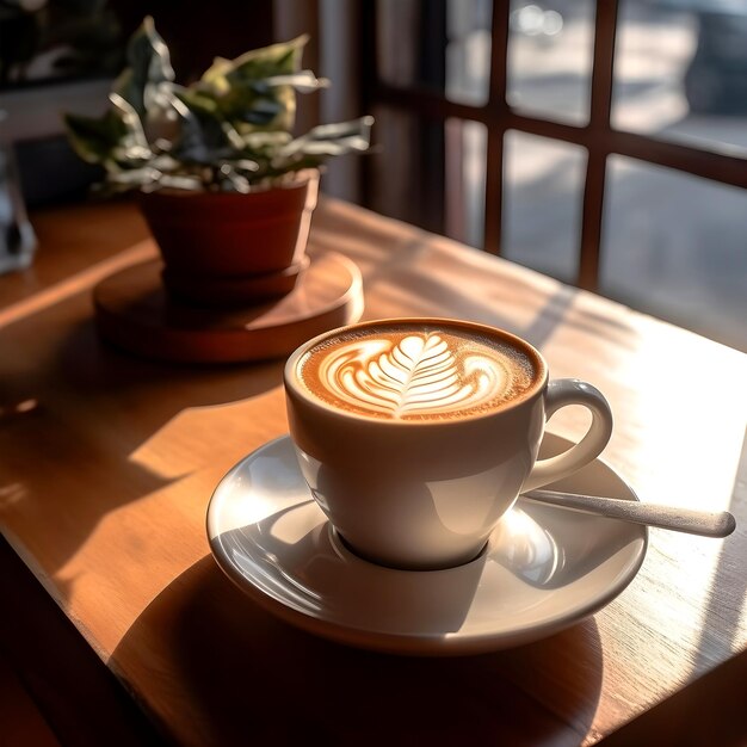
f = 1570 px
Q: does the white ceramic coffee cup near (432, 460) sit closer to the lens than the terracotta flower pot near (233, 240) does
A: yes
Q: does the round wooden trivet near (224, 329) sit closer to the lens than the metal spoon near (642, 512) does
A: no
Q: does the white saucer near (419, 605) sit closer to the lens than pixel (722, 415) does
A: yes
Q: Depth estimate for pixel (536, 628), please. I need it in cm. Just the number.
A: 52.0
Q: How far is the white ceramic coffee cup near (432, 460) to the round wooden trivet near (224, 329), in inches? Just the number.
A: 10.6
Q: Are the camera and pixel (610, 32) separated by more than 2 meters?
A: no
